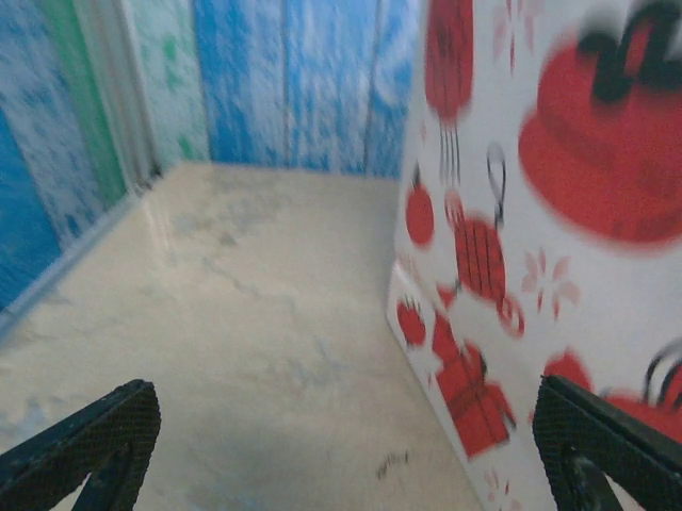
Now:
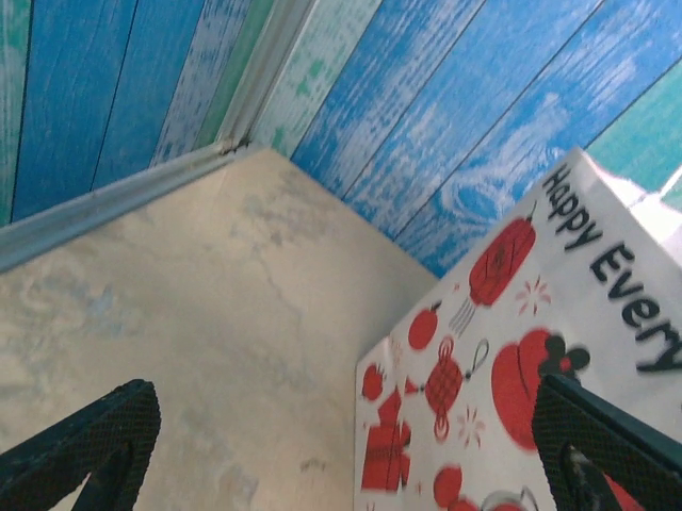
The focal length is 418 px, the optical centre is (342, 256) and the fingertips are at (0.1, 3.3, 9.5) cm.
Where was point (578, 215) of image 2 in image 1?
out of view
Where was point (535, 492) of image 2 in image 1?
out of view
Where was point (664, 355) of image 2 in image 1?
out of view
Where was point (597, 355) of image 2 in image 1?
out of view
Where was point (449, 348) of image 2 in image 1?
[457, 209]
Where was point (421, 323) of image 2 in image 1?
[414, 210]
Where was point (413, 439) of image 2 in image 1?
[488, 356]
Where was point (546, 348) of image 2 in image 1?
[586, 57]
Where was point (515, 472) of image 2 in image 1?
[666, 295]
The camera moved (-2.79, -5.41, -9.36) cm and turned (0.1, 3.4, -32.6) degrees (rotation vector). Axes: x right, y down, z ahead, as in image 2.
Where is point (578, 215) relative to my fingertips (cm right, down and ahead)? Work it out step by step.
Match in image 1: out of view, so can't triangulate
Depth: about 21.3 cm
Right of the camera = (x - centre x) * depth / focal length = (578 - 342) * 21.3 / 418 = 12.0 cm
Down from the camera = (y - centre y) * depth / focal length = (215 - 256) * 21.3 / 418 = -2.1 cm
Offset = (right, down, depth) - fingertips = (12.0, -2.1, 21.3) - (0.1, 3.3, 9.5) = (11.9, -5.4, 11.8) cm
Between the fingers? no
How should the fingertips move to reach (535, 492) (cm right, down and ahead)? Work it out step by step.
Match in image 1: out of view, so can't triangulate
Depth: about 17.9 cm
Right of the camera: about 8.4 cm
Down from the camera: about 10.3 cm
Offset = (right, down, depth) - fingertips = (8.4, 10.3, 17.9) - (0.1, 3.3, 9.5) = (8.3, 7.0, 8.4) cm
Between the fingers? no
